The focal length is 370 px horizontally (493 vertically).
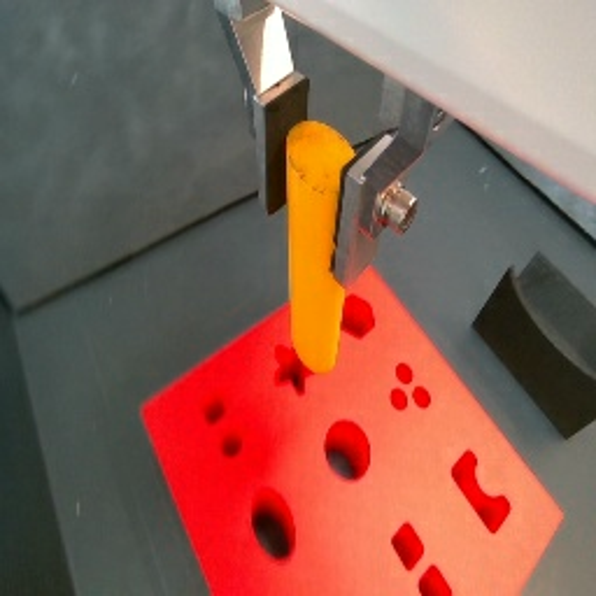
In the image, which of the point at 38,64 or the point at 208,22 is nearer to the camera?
the point at 38,64

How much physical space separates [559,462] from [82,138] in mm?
519

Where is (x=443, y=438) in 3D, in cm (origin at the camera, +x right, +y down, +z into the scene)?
(12.0, 8.2, 28.6)

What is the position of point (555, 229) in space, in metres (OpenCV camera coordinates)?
(0.362, -0.073, 0.494)

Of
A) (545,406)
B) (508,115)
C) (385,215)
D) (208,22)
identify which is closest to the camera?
(508,115)

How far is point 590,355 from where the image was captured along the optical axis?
0.389 metres

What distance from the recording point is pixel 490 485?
273 mm

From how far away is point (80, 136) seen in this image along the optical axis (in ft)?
1.179

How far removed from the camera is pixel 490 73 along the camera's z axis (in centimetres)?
6.2

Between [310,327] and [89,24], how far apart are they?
0.343m

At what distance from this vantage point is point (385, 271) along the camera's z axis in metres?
0.427

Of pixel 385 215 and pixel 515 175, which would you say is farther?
pixel 515 175

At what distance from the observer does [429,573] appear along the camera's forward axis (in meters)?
0.251

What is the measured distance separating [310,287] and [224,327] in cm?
22.6

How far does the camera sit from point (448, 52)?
6.5 cm

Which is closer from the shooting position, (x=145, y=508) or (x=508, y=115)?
(x=508, y=115)

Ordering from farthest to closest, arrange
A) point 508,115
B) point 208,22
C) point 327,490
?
point 208,22
point 327,490
point 508,115

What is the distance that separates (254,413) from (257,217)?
0.716 ft

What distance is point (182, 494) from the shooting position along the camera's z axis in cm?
24.9

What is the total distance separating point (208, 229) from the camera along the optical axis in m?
0.431

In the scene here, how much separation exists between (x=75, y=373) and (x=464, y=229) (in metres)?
0.464

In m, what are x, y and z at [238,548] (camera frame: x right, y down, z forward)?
(-0.034, 0.122, 0.238)

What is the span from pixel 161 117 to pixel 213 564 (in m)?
0.333
